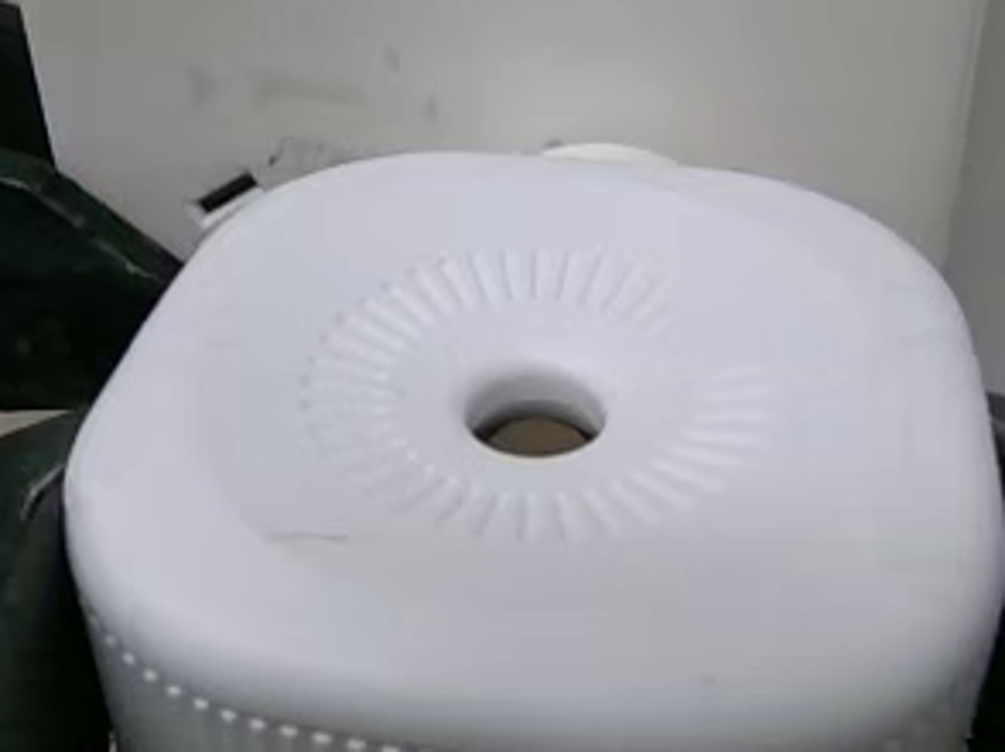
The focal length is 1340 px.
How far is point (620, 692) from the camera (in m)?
0.065
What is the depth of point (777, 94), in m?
0.117
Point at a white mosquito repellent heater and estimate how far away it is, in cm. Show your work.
Pixel: (538, 613)
Opposite edges: (70, 545), (976, 702)
Apparent size = sqrt((976 - 70)^2 + (702 - 545)^2) = 920 px
True size: about 5.0 cm
Distance = focal length * true size / apparent size = 1340 * 5.0 / 920 = 7.3 cm
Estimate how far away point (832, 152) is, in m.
0.119
